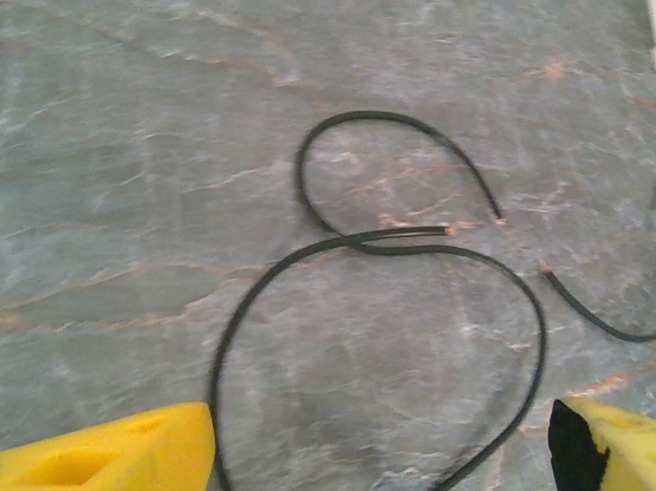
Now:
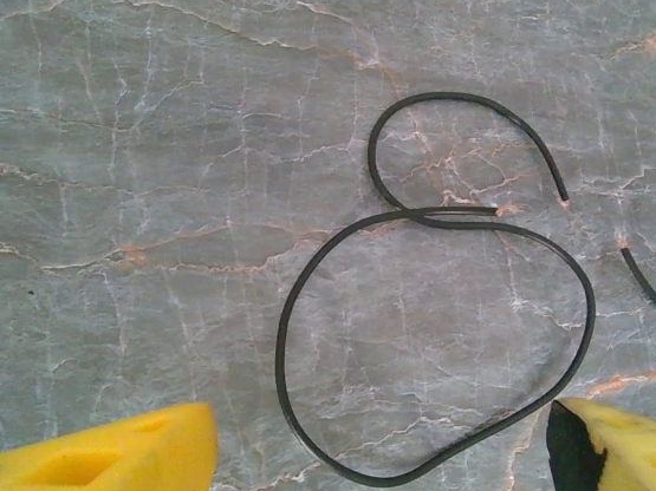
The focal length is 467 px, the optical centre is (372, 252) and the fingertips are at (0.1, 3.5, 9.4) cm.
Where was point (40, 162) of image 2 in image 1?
out of view
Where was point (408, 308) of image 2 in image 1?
[357, 347]
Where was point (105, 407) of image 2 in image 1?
out of view
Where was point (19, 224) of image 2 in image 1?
out of view
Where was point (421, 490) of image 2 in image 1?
out of view
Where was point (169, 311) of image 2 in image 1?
[55, 387]
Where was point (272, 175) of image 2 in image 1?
[185, 205]
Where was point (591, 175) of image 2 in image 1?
[518, 192]
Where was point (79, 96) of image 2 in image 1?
out of view
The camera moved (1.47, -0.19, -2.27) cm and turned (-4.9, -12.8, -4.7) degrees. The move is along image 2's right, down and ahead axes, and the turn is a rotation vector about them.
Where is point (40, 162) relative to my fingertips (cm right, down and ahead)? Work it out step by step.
Same point in image 1: out of view, so can't triangulate
Estimated depth ≈ 16.0 cm
Right of the camera = (x − centre x) × depth / focal length = (40 − 372) × 16.0 / 467 = -11.4 cm
Down from the camera = (y − centre y) × depth / focal length = (162 − 252) × 16.0 / 467 = -3.1 cm
From the fingertips = (right, down, depth) − fingertips = (-11.4, -3.1, 16.0) − (0.1, 3.5, 9.4) = (-11.5, -6.6, 6.6) cm
Between the fingers? no
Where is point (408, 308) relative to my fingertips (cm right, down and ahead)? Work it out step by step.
Same point in image 1: (357, 347)
Lens distortion: small
Without the rotation = (357, 347) rotated by (4.9, 12.8, 4.7) degrees = (456, 310)
Parallax in x = 456 − 408 = 48 px
Pixels from centre = 456 − 372 = 84 px
Depth = (focal length × move right − pixels from centre × move ahead) / parallax = (467 × 1.47 − 84 × (-2.27)) / 48 = (686.49 − (-190.68)) / 48 = 877.17 / 48 = 18.3 cm
Right of the camera = (x − centre x) × depth / focal length = (408 − 372) × 18.3 / 467 = 1.4 cm
Down from the camera = (y − centre y) × depth / focal length = (308 − 252) × 18.3 / 467 = 2.2 cm
From the fingertips = (right, down, depth) − fingertips = (1.4, 2.2, 18.3) − (0.1, 3.5, 9.4) = (1.3, -1.3, 8.9) cm
Between the fingers? no
